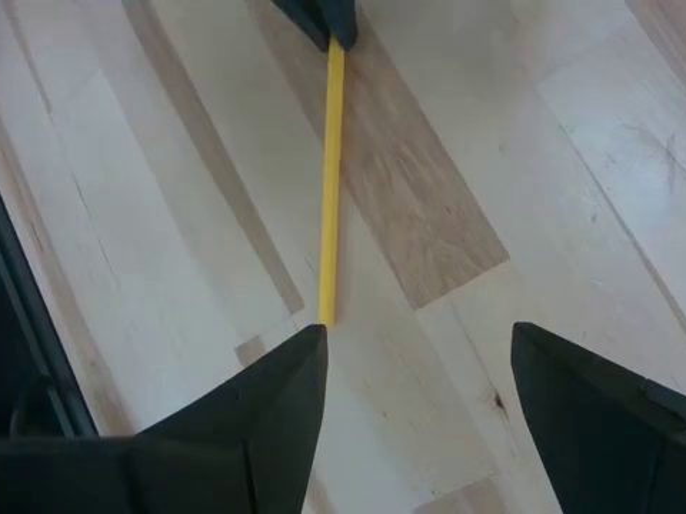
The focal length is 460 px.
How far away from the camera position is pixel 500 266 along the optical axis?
0.18 metres

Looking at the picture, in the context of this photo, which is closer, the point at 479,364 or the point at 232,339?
the point at 479,364

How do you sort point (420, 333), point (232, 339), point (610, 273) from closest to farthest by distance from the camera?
point (610, 273)
point (420, 333)
point (232, 339)

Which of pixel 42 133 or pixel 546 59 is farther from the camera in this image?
pixel 42 133

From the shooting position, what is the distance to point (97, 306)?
257mm

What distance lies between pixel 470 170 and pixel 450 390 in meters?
0.09

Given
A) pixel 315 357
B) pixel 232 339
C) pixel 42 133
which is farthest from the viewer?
pixel 42 133

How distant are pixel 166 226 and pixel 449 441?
17.2cm

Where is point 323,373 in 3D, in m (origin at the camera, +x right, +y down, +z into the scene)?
(-0.004, 0.025, 0.099)

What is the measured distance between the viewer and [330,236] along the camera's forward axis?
8.17 inches

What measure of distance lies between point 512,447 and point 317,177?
0.468 feet

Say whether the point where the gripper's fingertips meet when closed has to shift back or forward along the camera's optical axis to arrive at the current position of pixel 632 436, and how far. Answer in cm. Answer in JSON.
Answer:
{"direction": "back", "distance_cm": 4.7}

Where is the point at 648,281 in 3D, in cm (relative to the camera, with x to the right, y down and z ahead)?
(11.6, 0.9, 16.7)

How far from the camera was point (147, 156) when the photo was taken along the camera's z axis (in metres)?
0.25

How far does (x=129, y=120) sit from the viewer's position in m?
0.25

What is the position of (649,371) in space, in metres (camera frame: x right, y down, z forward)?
(0.116, 0.043, 0.166)

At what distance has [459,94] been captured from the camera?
0.634 feet

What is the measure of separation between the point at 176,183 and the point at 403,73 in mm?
125

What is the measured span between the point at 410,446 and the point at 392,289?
0.07m

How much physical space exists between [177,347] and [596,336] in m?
0.19

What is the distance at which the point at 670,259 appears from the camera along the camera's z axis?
164 mm

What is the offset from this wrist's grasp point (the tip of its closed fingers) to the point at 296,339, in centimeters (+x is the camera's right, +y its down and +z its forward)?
(-2.8, -0.2, -1.0)

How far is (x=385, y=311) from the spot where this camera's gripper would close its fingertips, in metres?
0.09

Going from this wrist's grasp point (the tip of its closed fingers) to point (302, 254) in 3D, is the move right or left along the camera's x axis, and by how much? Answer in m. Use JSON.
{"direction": "left", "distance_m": 0.037}

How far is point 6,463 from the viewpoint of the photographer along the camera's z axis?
3.8 centimetres

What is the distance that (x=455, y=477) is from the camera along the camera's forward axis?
19.0cm

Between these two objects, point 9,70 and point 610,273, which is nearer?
point 610,273
